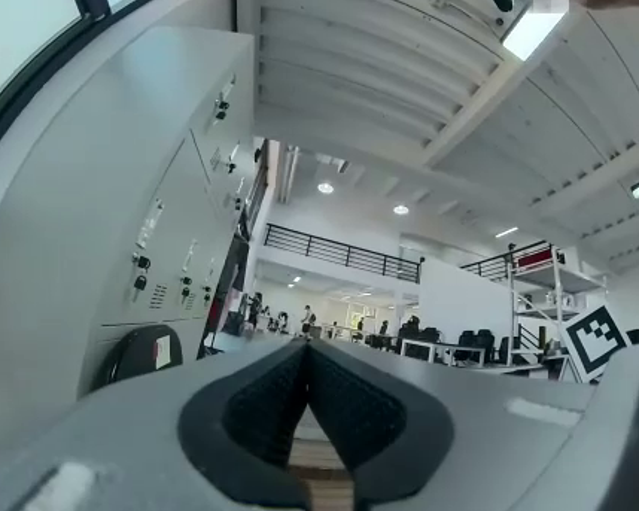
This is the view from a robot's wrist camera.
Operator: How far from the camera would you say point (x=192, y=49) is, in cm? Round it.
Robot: 43 centimeters
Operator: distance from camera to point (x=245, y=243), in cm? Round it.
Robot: 205 centimeters
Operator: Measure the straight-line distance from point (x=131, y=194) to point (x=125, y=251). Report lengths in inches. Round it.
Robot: 4 inches
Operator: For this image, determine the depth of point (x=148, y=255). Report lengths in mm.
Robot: 400 millimeters
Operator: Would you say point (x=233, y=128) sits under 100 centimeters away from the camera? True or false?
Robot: true
